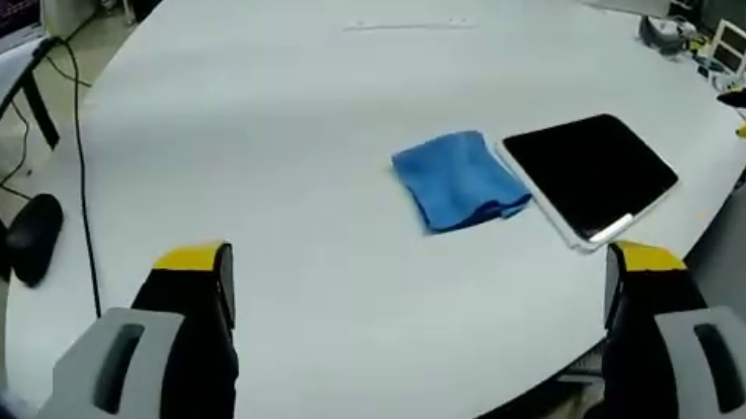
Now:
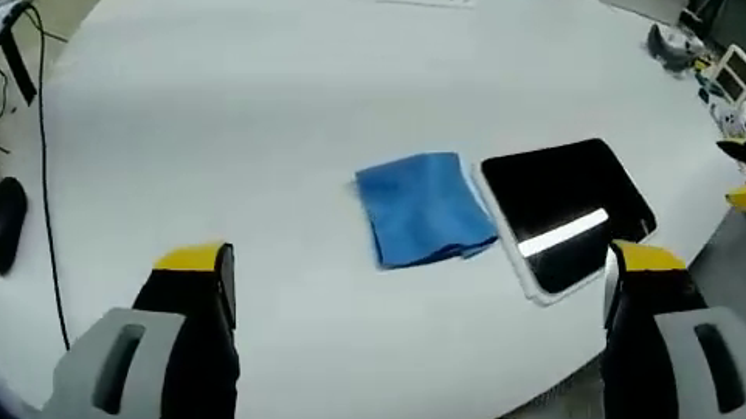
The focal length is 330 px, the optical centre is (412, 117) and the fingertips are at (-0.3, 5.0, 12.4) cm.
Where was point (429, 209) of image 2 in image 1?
[462, 179]
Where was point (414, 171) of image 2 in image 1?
[442, 150]
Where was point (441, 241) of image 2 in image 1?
[479, 201]
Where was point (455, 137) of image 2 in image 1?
[475, 123]
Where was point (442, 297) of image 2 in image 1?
[489, 253]
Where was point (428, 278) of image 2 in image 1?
[472, 239]
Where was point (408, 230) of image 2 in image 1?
[447, 198]
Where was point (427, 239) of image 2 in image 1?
[466, 203]
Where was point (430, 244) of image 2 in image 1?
[470, 206]
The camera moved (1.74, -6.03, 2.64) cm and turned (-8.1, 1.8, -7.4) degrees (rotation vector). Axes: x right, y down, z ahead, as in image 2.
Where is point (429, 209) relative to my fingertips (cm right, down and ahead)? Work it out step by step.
In image 1: (462, 179)
Lens distortion: small
Corrected for the turn = (462, 179) rotated by (8.1, -1.8, 7.4) degrees = (445, 137)
Disparity in y = 137 - 209 = -72 px
Pixels from centre = 137 - 117 = 20 px
Depth = (focal length * move down - pixels from centre * move ahead) / disparity = (330 * (-6.03) - 20 * 2.64) / (-72) = (-1989.9 - 52.8) / (-72) = -2042.7 / (-72) = 28.4 cm
Right of the camera: about 1.5 cm
Down from the camera: about 8.1 cm
Offset = (right, down, depth) - fingertips = (1.5, 8.1, 28.4) - (-0.3, 5.0, 12.4) = (1.8, 3.1, 16.0) cm
Would the fingertips close on that exact spot? no
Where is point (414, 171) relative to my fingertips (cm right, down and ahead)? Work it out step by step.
In image 1: (442, 150)
Lens distortion: small
Corrected for the turn = (442, 150) rotated by (8.1, -1.8, 7.4) degrees = (430, 106)
Disparity in y = 106 - 171 = -65 px
Pixels from centre = 106 - 117 = -11 px
Depth = (focal length * move down - pixels from centre * move ahead) / disparity = (330 * (-6.03) - (-11) * 2.64) / (-65) = (-1989.9 - (-29.04)) / (-65) = -1960.86 / (-65) = 30.2 cm
Right of the camera = (x - centre x) * depth / focal length = (414 - 412) * 30.2 / 330 = 0.2 cm
Down from the camera = (y - centre y) * depth / focal length = (171 - 117) * 30.2 / 330 = 4.9 cm
Offset = (right, down, depth) - fingertips = (0.2, 4.9, 30.2) - (-0.3, 5.0, 12.4) = (0.5, -0.1, 17.8) cm
Would the fingertips close on that exact spot? no
